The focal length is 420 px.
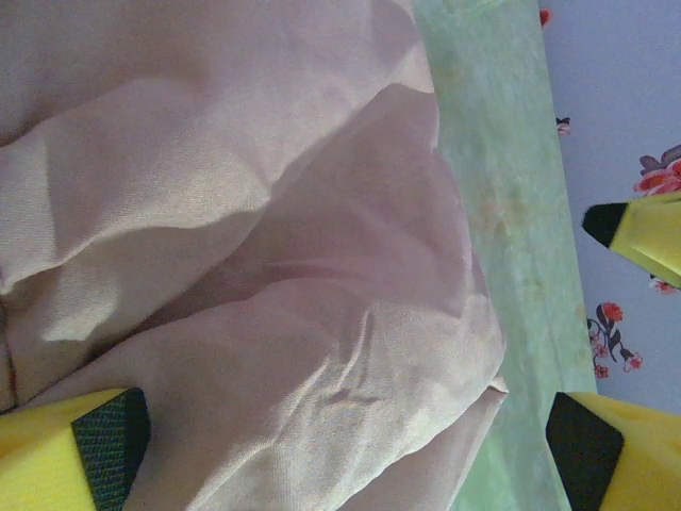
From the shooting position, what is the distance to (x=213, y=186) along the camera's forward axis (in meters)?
0.102

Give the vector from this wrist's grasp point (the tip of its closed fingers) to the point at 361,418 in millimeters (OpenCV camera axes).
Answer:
(4, 14, 15)

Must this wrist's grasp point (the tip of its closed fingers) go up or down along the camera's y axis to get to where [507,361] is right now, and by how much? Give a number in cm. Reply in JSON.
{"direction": "down", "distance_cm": 5.6}

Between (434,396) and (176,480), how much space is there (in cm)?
7.9

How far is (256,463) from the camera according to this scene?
9.3 cm

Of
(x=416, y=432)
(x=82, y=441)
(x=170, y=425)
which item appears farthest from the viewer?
(x=416, y=432)

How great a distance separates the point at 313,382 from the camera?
100 mm

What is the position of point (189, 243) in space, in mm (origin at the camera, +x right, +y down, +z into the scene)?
(-38, -3, 105)

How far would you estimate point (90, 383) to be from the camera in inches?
3.62

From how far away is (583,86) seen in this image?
62.1 centimetres

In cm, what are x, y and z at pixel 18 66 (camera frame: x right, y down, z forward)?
(-7.7, -4.5, 9.9)

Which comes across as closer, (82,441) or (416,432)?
(82,441)

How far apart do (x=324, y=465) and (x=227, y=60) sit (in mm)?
104

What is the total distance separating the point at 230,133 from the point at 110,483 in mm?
80

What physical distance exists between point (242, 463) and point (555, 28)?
2.511ft

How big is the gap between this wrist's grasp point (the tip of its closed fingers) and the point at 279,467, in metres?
0.024

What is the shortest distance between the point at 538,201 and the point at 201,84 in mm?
445

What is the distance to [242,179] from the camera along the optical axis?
0.108 m

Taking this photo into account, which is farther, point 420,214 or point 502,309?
point 502,309

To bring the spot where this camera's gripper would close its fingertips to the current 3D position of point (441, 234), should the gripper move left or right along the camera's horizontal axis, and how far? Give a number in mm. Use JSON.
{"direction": "right", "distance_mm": 35}

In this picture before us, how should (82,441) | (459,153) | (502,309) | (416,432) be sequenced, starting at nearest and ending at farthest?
(82,441) → (416,432) → (459,153) → (502,309)

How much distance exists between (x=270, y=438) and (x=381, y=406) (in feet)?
0.121

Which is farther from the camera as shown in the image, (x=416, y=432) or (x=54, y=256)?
(x=416, y=432)

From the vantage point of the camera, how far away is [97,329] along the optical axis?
0.321 feet

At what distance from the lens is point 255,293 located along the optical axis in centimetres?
11.7

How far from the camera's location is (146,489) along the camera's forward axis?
0.089 meters

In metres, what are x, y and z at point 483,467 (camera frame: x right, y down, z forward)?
(0.097, 0.144, 0.281)
